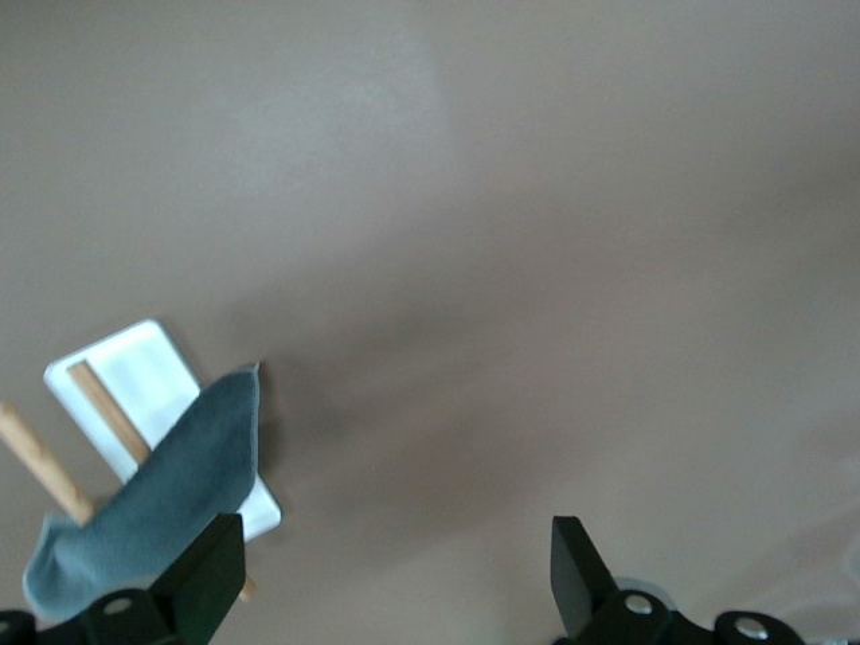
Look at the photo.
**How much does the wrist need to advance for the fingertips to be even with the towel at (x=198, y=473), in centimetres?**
24.1

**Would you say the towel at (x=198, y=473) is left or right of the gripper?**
left

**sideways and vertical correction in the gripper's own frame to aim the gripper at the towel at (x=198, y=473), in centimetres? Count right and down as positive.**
(-17.8, 7.5)

